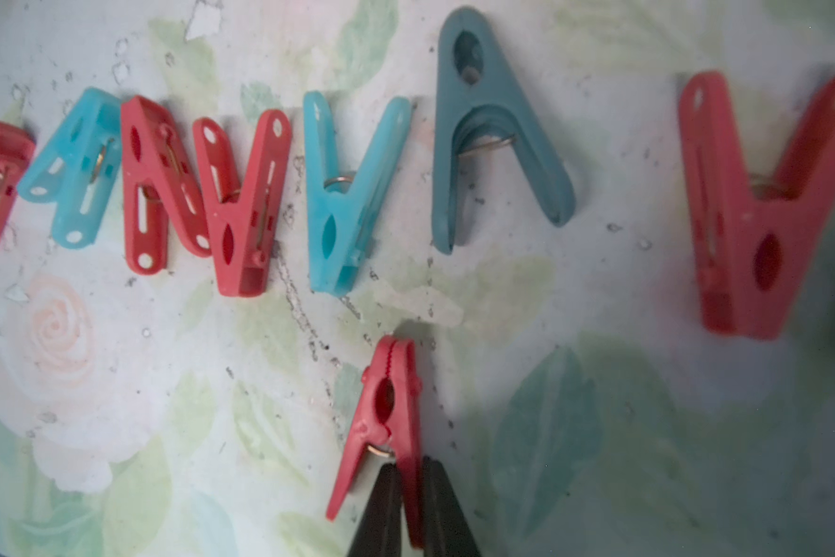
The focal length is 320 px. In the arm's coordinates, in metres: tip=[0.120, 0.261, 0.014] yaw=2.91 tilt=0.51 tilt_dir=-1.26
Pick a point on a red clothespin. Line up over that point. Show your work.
Red clothespin: pixel (385, 416)
Going straight down, the gripper lands at: (410, 464)
Gap right in the image ≈ -0.004 m
Gap up in the image ≈ 0.018 m
Image right, in the arm's axes = (cos(yaw), sin(yaw)) = (cos(2.91), sin(2.91)) = (-0.973, 0.230)
Image up, in the arm's axes = (-sin(yaw), cos(yaw)) = (-0.230, -0.973)
Move = gap right · image right + gap up · image up = -0.004 · (-0.973, 0.230) + 0.018 · (-0.230, -0.973) = (0.000, -0.018) m
Goal = tip + move = (0.120, 0.261) + (0.000, -0.018) = (0.120, 0.243) m
Distance to move = √(0.000² + (-0.018)²) = 0.018 m
Lined up before moving (within 0.02 m)? 0.018 < 0.02, so yes
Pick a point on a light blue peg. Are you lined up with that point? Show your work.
Light blue peg: pixel (350, 196)
Going straight down, the gripper lands at: (410, 464)
Gap right in the image ≈ -0.015 m
Gap up in the image ≈ 0.076 m
Image right, in the arm's axes = (cos(yaw), sin(yaw)) = (cos(2.91), sin(2.91)) = (-0.973, 0.230)
Image up, in the arm's axes = (-sin(yaw), cos(yaw)) = (-0.230, -0.973)
Move = gap right · image right + gap up · image up = -0.015 · (-0.973, 0.230) + 0.076 · (-0.230, -0.973) = (-0.003, -0.077) m
Goal = tip + move = (0.120, 0.261) + (-0.003, -0.077) = (0.117, 0.184) m
Distance to move = √((-0.003)² + (-0.077)²) = 0.077 m
Lined up (within 0.02 m)? 0.077 ≥ 0.02, so no
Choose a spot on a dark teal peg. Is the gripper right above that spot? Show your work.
Dark teal peg: pixel (491, 132)
Going straight down, the gripper lands at: (410, 464)
Gap right in the image ≈ 0.024 m
Gap up in the image ≈ 0.091 m
Image right, in the arm's axes = (cos(yaw), sin(yaw)) = (cos(2.91), sin(2.91)) = (-0.973, 0.230)
Image up, in the arm's axes = (-sin(yaw), cos(yaw)) = (-0.230, -0.973)
Move = gap right · image right + gap up · image up = 0.024 · (-0.973, 0.230) + 0.091 · (-0.230, -0.973) = (-0.044, -0.083) m
Goal = tip + move = (0.120, 0.261) + (-0.044, -0.083) = (0.076, 0.178) m
Distance to move = √((-0.044)² + (-0.083)²) = 0.094 m
Lined up (within 0.02 m)? 0.094 ≥ 0.02, so no
